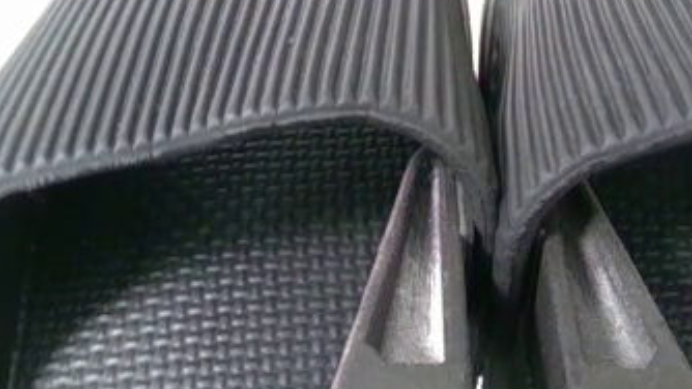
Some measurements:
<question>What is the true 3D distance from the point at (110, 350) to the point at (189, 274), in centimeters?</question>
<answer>~1.6 cm.</answer>
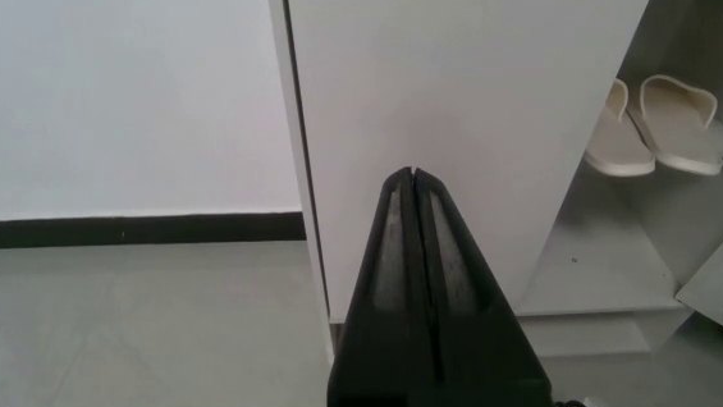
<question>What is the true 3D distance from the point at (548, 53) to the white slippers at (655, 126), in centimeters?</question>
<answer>~28.3 cm.</answer>
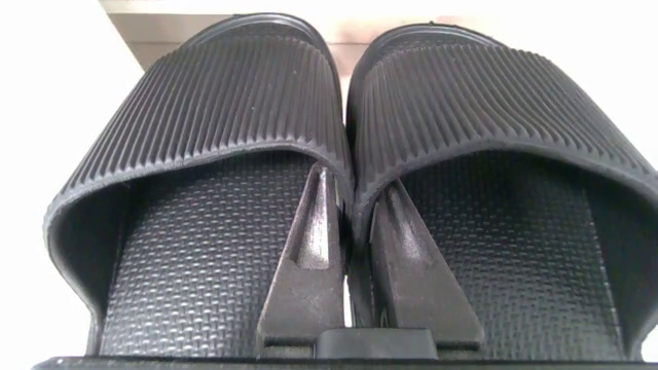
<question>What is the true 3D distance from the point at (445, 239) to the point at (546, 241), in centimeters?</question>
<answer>~3.3 cm.</answer>
